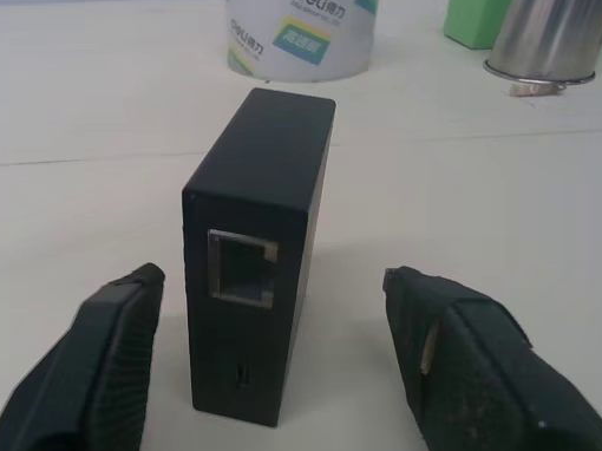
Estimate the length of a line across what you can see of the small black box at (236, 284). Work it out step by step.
Actual size ≈ 8.1 cm
Edges: (216, 412), (269, 89)
Size in pixels = √((269 − 216)² + (412 − 89)²) = 327 px
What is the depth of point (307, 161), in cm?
9.0
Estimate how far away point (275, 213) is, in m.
0.077
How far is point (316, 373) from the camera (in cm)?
10.9
